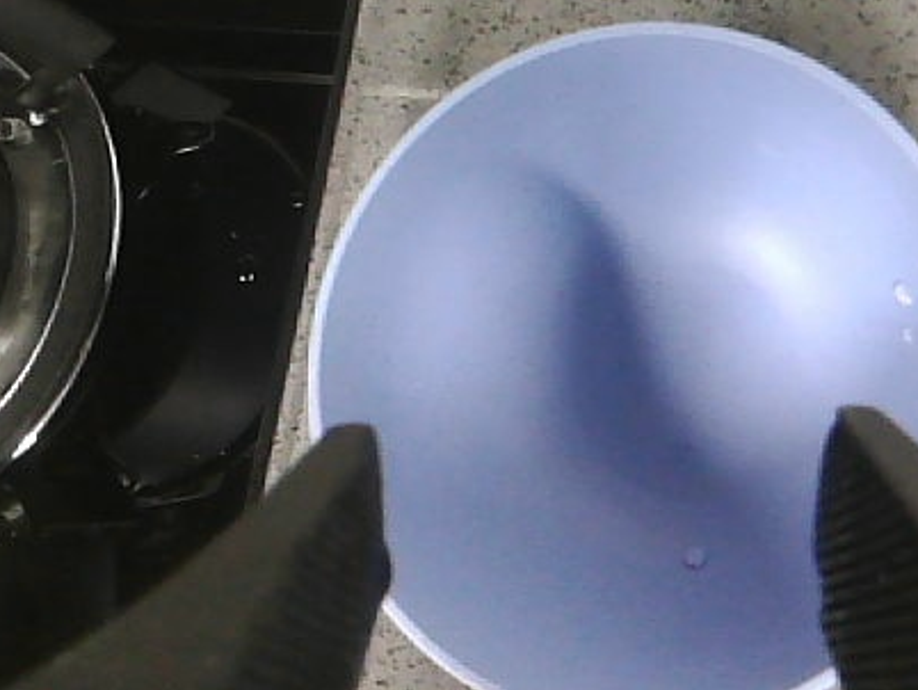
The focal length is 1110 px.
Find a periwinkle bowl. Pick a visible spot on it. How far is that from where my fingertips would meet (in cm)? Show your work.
Where the fingertips would meet: at (615, 497), depth ≈ 11.7 cm
Periwinkle bowl: at (658, 357), depth ≈ 29.8 cm
Forward = object depth − fingertip depth = 29.8 − 11.7 = 18.1 cm
Right of the fingertips ≈ 1.3 cm
Down from the fingertips ≈ 1.2 cm
Total distance = √(forward² + right² + down²) = √(18.1² + 1.3² + 1.2²) = 18.2 cm
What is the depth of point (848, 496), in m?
0.104
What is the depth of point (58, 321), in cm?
34.0
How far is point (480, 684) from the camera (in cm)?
22.2
